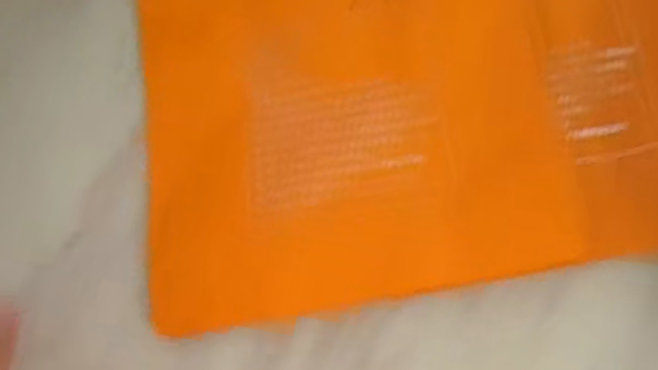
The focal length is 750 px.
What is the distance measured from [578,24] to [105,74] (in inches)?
10.86

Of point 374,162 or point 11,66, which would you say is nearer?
point 374,162

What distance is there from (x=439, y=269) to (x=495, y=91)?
0.343 ft

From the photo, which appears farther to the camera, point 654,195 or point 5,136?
point 5,136

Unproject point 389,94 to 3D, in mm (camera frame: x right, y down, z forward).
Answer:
(36, -52, 427)

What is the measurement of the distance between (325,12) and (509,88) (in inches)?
4.57

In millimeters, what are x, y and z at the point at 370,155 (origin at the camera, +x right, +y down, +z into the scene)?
(24, -17, 420)

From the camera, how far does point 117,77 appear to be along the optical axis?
1.514 feet

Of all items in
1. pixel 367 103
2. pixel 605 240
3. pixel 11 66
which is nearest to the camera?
pixel 605 240

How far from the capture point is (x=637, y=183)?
392 millimetres

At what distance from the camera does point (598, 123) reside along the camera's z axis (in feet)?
1.323

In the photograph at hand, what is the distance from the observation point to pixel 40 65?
1.549ft

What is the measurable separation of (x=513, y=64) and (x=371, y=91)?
0.270 ft

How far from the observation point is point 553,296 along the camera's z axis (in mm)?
385

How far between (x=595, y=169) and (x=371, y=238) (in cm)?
12.8

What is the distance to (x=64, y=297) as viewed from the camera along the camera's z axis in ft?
1.417

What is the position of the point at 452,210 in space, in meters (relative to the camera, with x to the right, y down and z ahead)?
(0.067, 0.014, 0.403)

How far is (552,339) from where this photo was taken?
14.94 inches

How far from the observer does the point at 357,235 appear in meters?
0.408

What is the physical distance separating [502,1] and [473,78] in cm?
4.9

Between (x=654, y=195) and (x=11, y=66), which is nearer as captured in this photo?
(x=654, y=195)

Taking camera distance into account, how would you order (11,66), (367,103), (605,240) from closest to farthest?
(605,240) → (367,103) → (11,66)

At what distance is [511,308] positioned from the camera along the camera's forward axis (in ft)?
1.270
